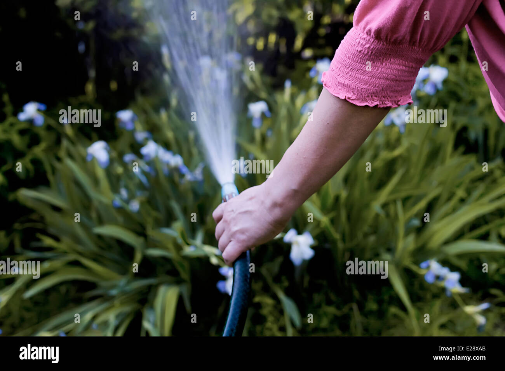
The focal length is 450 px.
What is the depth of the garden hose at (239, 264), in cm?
98.4
